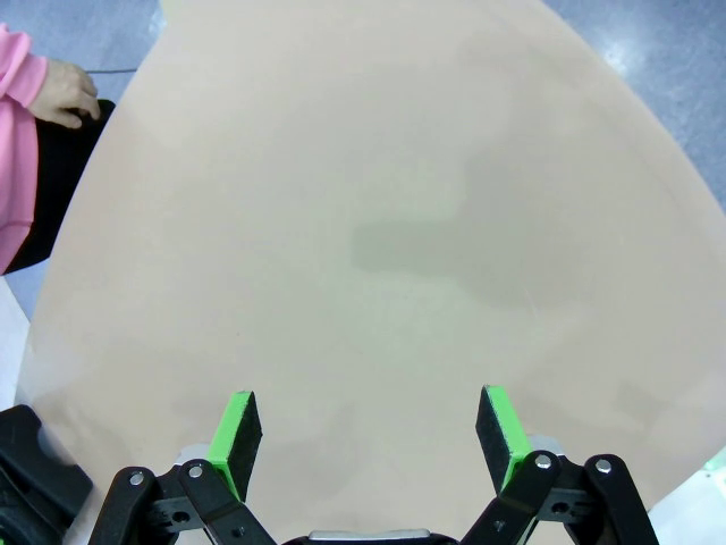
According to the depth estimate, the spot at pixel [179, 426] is 35.7 cm from the camera.
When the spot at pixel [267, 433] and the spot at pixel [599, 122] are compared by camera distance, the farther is the spot at pixel [267, 433].
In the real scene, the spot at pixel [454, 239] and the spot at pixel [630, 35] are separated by 119.4 cm, point to point.
